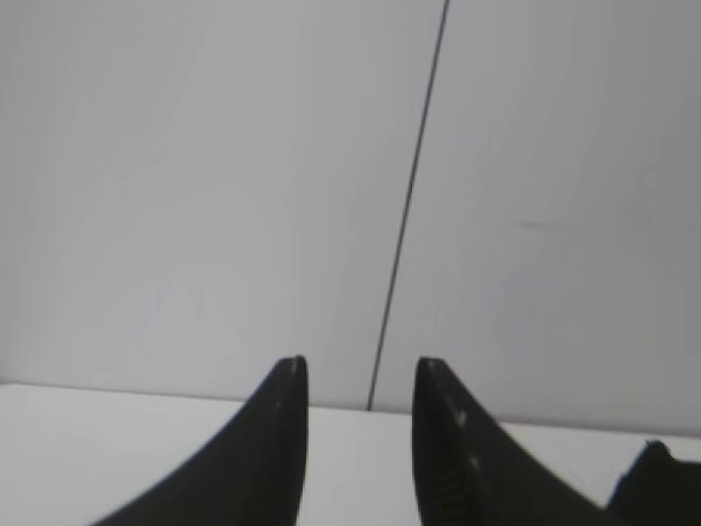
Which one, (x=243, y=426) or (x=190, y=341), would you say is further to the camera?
(x=190, y=341)

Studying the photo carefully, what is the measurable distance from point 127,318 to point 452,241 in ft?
1.05

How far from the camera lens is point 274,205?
0.51m

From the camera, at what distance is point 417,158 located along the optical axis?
19.69 inches

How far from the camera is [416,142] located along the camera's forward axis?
0.50 metres

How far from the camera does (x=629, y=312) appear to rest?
573 millimetres

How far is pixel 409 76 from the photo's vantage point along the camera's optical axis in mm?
475

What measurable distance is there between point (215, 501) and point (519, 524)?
36 millimetres

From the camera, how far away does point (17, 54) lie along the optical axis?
45.2cm

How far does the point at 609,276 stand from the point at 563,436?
0.17m

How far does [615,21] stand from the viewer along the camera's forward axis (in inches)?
18.64

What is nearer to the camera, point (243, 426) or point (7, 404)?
point (243, 426)

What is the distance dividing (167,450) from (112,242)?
19.2cm

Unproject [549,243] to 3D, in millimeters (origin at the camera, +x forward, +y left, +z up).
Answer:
(540, -190, 19)

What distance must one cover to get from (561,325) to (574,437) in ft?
0.40

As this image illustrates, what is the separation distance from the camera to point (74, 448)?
1.647 feet

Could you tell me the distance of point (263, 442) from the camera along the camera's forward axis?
8.5cm

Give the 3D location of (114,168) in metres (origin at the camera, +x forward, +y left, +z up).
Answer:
(0.490, 0.204, 0.082)

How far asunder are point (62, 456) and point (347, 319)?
0.27 metres

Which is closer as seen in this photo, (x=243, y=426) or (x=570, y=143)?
(x=243, y=426)

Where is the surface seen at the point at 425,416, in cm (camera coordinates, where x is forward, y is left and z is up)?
(10.5, -1.4, -2.8)
